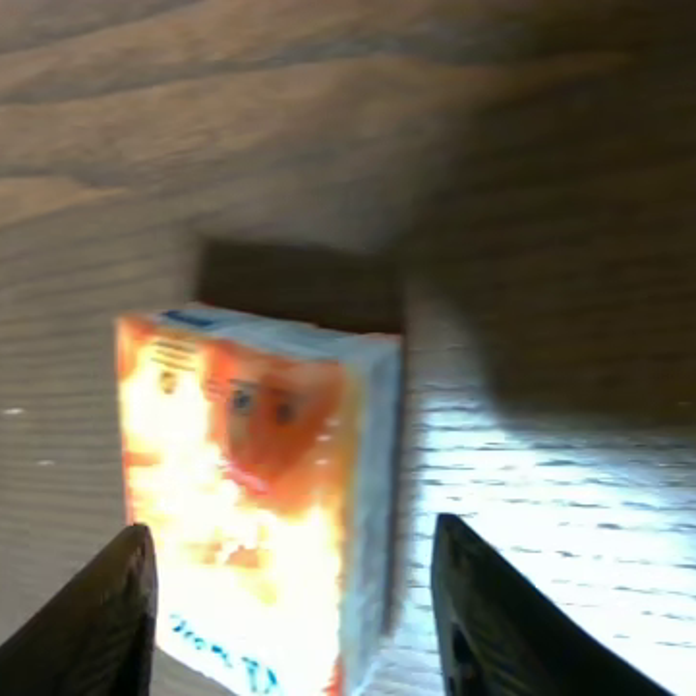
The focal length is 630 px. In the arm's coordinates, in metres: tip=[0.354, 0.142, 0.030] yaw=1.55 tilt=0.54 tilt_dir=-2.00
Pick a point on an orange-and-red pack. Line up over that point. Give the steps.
Orange-and-red pack: pixel (260, 397)
Spot straight below the gripper: (316, 539)
Error right in the picture ≈ -0.010 m
Error up in the picture ≈ 0.024 m
Picture right, in the arm's axes = (cos(yaw), sin(yaw)) = (cos(1.55), sin(1.55)) = (0.021, 1.000)
Picture up, in the arm's axes = (-sin(yaw), cos(yaw)) = (-1.000, 0.021)
Move = error right × picture right + error up × picture up = -0.010 × (0.021, 1.000) + 0.024 × (-1.000, 0.021) = (-0.024, -0.009) m
Goal = tip + move = (0.354, 0.142) + (-0.024, -0.009) = (0.330, 0.133) m
Distance to move = √((-0.024)² + (-0.009)²) = 0.026 m
Lined up before the move (within 0.02 m)? 0.026 ≥ 0.02, so no
